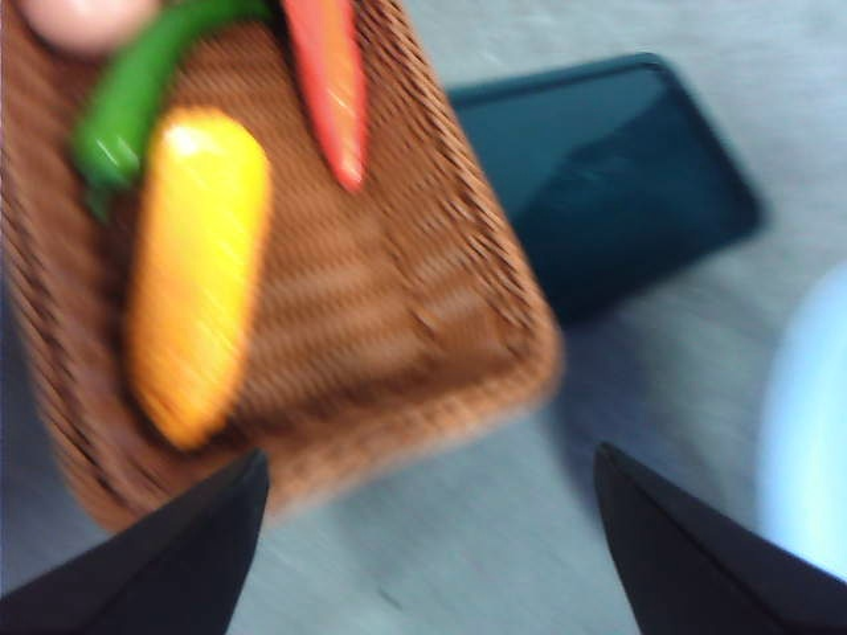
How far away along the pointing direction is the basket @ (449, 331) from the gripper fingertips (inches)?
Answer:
6.9 inches
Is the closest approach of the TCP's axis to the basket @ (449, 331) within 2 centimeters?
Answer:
no
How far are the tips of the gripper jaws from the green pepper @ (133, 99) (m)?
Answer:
0.237 meters
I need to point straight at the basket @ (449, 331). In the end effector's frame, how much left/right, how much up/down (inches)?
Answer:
0.3 inches to the right / 1.6 inches down
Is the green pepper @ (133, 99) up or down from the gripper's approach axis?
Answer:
up
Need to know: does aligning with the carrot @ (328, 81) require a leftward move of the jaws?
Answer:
yes
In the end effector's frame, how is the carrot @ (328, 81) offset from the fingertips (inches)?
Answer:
2.1 inches to the left / 3.0 inches up / 8.9 inches forward
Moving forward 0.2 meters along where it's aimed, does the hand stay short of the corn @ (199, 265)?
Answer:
no
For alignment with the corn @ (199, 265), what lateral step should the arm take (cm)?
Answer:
9.3 centimeters to the left
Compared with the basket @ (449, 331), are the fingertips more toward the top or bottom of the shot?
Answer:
bottom
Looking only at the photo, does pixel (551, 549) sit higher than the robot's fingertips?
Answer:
no
